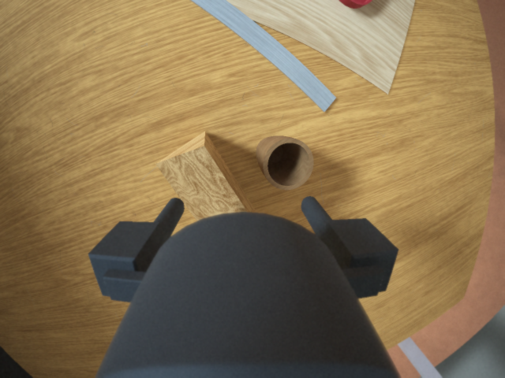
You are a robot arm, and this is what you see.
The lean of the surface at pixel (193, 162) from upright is 32 degrees.
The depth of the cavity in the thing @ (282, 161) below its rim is 0.065 m.
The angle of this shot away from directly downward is 21 degrees.
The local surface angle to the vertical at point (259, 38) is 90 degrees.
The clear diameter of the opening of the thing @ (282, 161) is 0.040 m.
